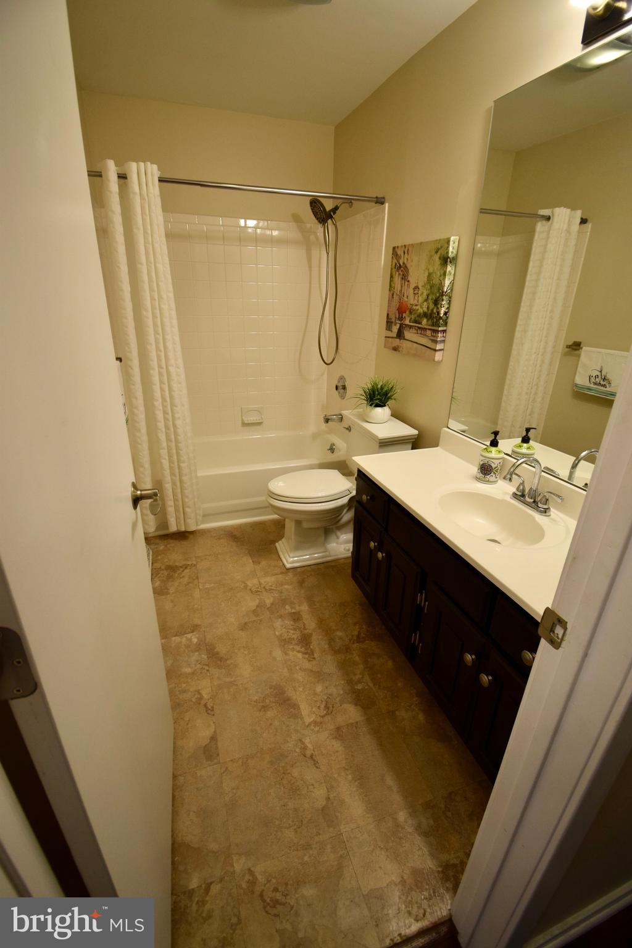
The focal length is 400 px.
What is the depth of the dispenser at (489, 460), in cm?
156.9
